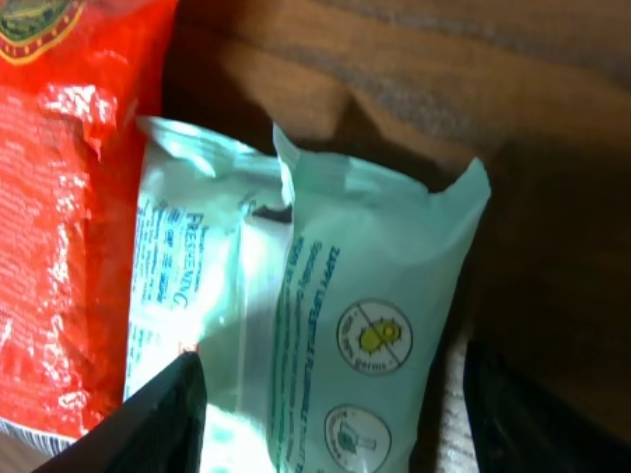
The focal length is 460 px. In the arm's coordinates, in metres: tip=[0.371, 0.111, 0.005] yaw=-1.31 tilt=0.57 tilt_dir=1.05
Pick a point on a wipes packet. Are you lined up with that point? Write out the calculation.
Wipes packet: at (370, 307)
Going straight down, the gripper lands at: (322, 385)
Offset right in the image ~ 0.014 m
Offset up in the image ~ 0.021 m
Image right, in the arm's axes = (cos(yaw), sin(yaw)) = (cos(-1.31), sin(-1.31)) = (0.258, -0.966)
Image up, in the arm's axes = (-sin(yaw), cos(yaw)) = (0.966, 0.258)
Move = offset right * image right + offset up * image up = 0.014 * (0.258, -0.966) + 0.021 * (0.966, 0.258) = (0.024, -0.008) m
Target = tip + move = (0.371, 0.111) + (0.024, -0.008) = (0.395, 0.103) m
Length of the move = sqrt(0.024**2 + (-0.008)**2) = 0.025 m
Lined up (within 0.02 m)? 0.025 >= 0.02, so no
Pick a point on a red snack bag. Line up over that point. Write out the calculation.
Red snack bag: at (32, 178)
Going straight down, the gripper lands at: (322, 385)
Offset right in the image ~ -0.064 m
Offset up in the image ~ 0.044 m
Image right, in the arm's axes = (cos(yaw), sin(yaw)) = (cos(-1.31), sin(-1.31)) = (0.258, -0.966)
Image up, in the arm's axes = (-sin(yaw), cos(yaw)) = (0.966, 0.258)
Move = offset right * image right + offset up * image up = -0.064 * (0.258, -0.966) + 0.044 * (0.966, 0.258) = (0.026, 0.073) m
Target = tip + move = (0.371, 0.111) + (0.026, 0.073) = (0.397, 0.184) m
Length of the move = sqrt(0.026**2 + 0.073**2) = 0.077 m
Already lined up (within 0.02 m)? 0.077 >= 0.02, so no
